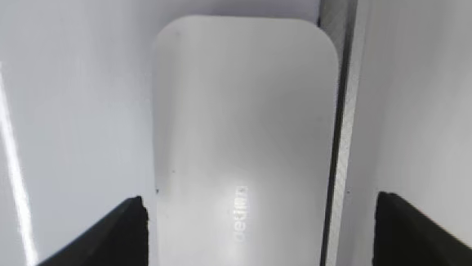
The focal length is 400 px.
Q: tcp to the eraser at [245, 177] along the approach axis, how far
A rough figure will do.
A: About 0.03 m
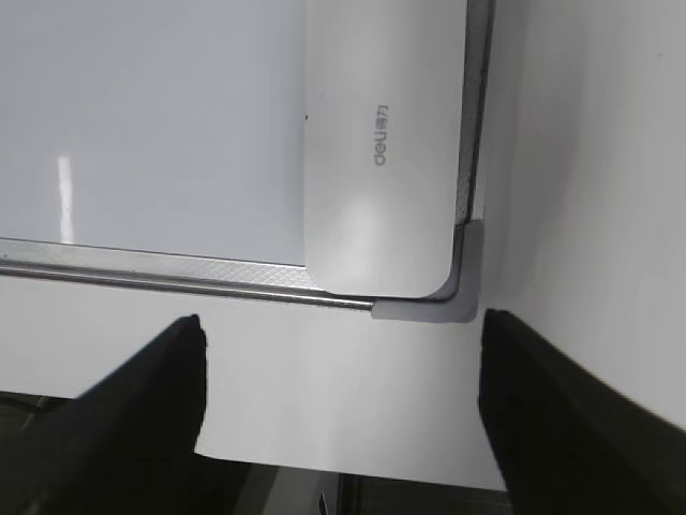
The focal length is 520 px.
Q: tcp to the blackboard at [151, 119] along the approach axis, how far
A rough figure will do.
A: About 0.15 m
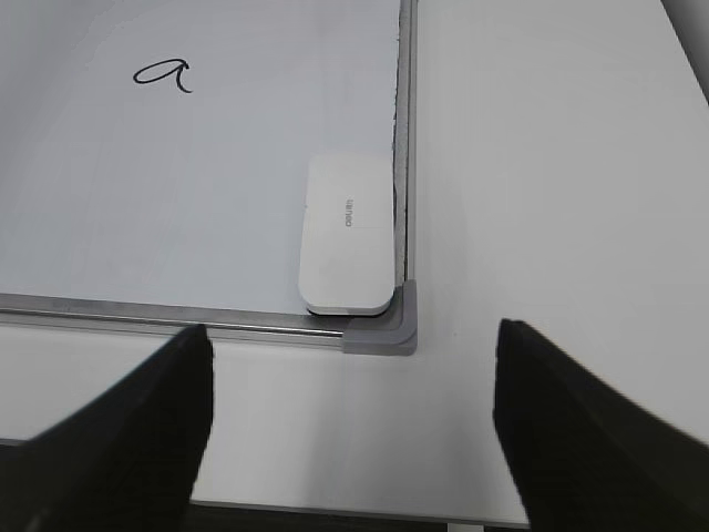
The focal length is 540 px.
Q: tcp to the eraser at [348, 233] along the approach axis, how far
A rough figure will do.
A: About 0.23 m
